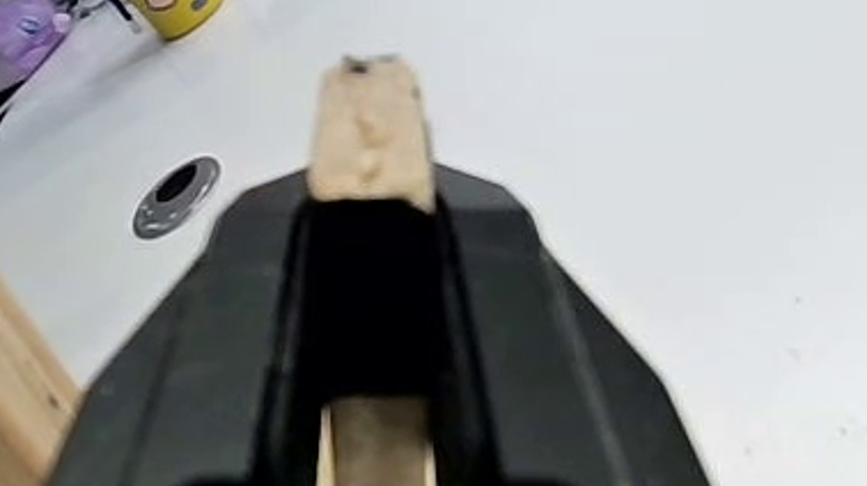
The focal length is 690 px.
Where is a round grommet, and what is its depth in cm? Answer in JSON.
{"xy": [170, 202], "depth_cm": 37.7}
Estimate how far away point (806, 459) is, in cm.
14.4
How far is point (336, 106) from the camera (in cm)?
8.5
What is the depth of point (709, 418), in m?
0.160
